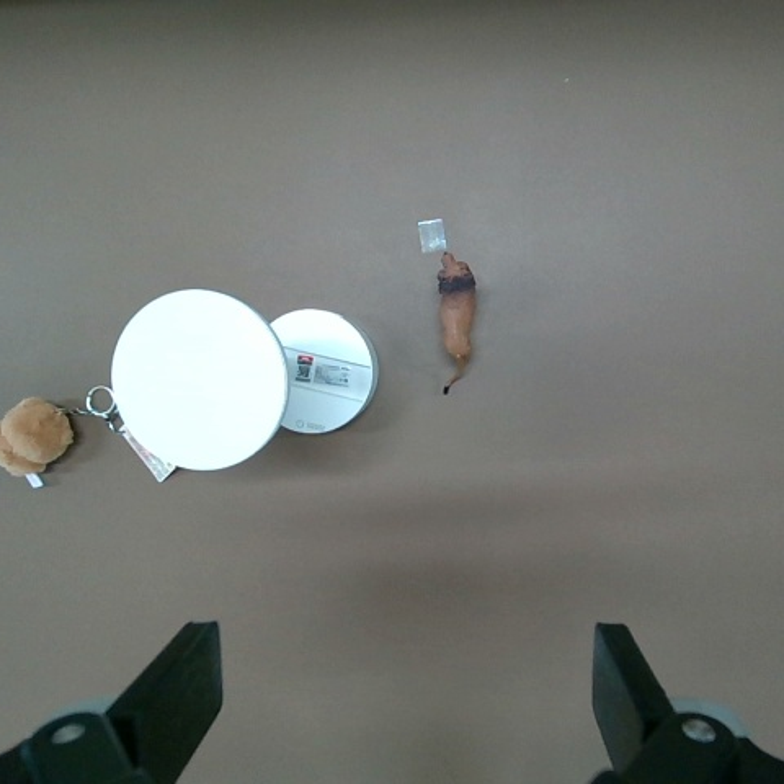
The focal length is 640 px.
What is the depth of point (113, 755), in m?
0.098
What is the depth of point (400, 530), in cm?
63.6
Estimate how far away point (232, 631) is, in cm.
64.9
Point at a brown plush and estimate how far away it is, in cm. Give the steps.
Position in the image: (31, 433)
Edges: (8, 413), (51, 461)
Apparent size = sqrt((51 - 8)**2 + (461 - 413)**2) = 64 px
True size ~ 5.8 cm
Distance from the camera = focal length * true size / apparent size = 640 * 5.8 / 64 = 58.0 cm
